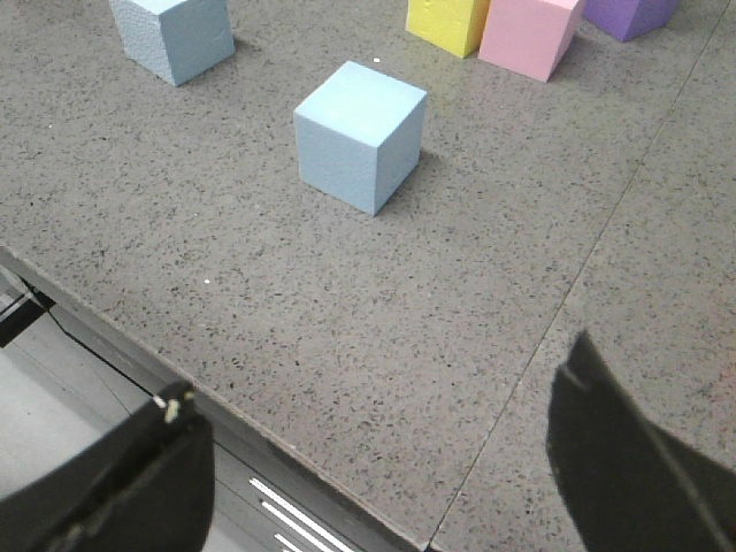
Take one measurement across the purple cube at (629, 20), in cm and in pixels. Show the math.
Real span ≈ 6.8 cm
Endpoints: (590, 20), (667, 20)
Span in the image = 667 - 590 = 77 px
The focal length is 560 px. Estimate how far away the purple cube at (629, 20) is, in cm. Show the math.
Depth = focal length × real span / span in the image = 560 × 6.8 / 77 = 49.5 cm
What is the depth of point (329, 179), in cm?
36.1
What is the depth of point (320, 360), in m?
0.303
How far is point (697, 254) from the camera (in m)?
0.357
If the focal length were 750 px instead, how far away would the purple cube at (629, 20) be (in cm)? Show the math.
Depth = focal length × real span / span in the image = 750 × 6.8 / 77 = 66.2 cm
